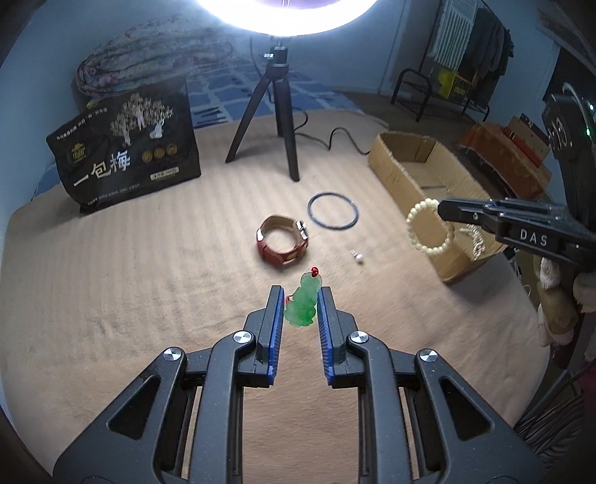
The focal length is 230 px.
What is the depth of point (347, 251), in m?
0.278
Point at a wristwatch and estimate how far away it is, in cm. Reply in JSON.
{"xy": [278, 259], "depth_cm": 24.7}
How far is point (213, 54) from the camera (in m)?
0.703
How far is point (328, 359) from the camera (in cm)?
7.5
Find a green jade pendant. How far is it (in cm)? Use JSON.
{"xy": [301, 308], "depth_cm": 11.5}
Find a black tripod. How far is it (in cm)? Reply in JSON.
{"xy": [278, 66], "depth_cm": 25.1}
